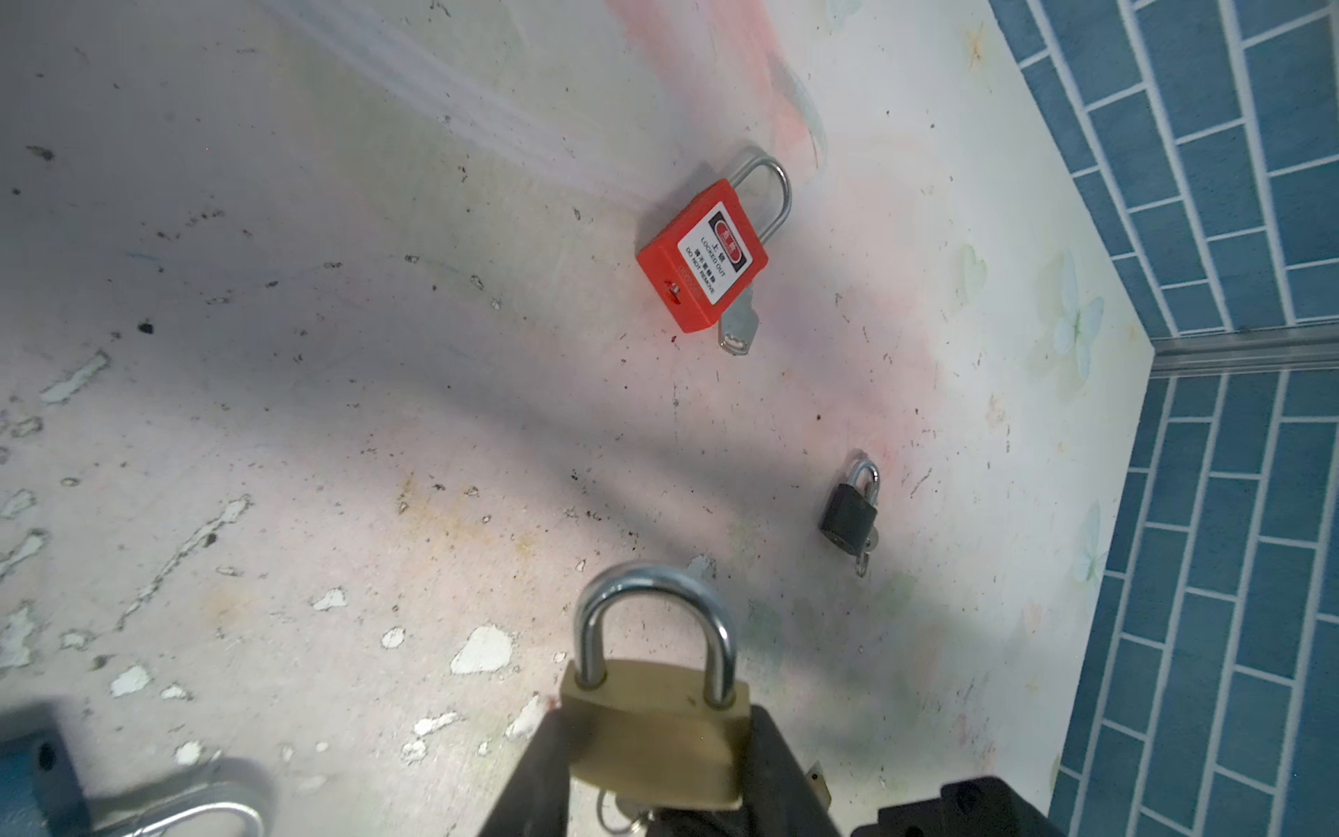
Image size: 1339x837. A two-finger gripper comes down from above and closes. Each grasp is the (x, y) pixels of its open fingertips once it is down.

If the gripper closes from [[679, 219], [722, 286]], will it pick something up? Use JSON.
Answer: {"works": false, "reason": "too_narrow"}

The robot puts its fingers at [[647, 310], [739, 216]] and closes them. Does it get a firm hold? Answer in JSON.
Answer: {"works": true}

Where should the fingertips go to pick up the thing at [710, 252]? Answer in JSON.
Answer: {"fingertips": [[638, 167], [744, 339]]}

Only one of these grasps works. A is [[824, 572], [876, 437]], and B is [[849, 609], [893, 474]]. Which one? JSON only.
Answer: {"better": "A", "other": "slips"}

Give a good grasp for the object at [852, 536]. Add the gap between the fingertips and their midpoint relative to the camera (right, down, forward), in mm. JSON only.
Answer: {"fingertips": [[829, 567], [871, 442]], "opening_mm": 76, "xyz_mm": [119, 26, 279]}

